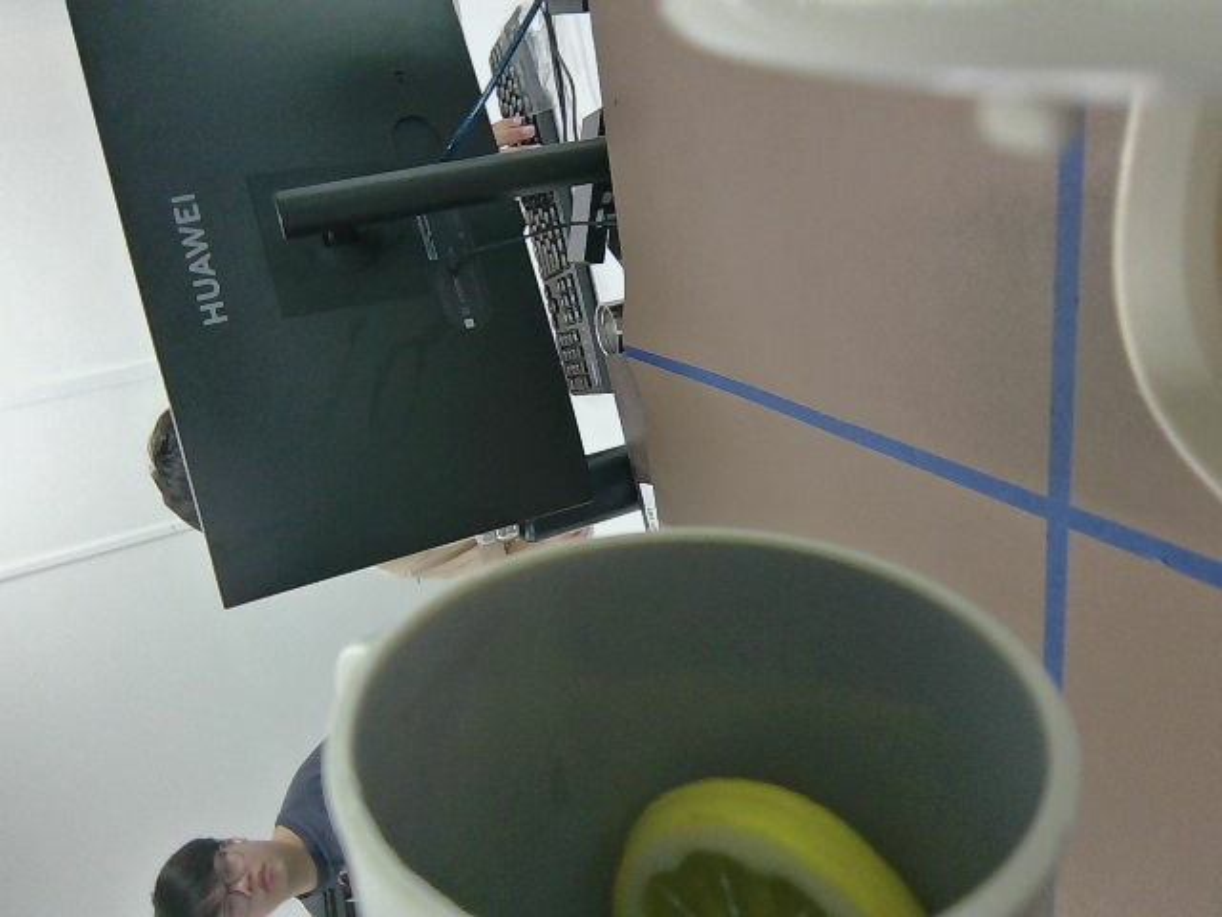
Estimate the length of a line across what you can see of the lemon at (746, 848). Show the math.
Real size ≈ 4.1 cm
Opposite edges: (625, 848), (873, 848)
Apparent size = 873 − 625 = 248 px
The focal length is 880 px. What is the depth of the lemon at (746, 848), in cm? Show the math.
Depth = focal length × real size / apparent size = 880 × 4.1 / 248 = 14.5 cm
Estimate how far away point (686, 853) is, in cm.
14.2
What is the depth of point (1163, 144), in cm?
15.5
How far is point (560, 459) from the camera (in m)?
0.786
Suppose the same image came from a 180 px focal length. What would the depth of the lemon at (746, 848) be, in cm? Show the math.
Depth = focal length × real size / apparent size = 180 × 4.1 / 248 = 3.0 cm
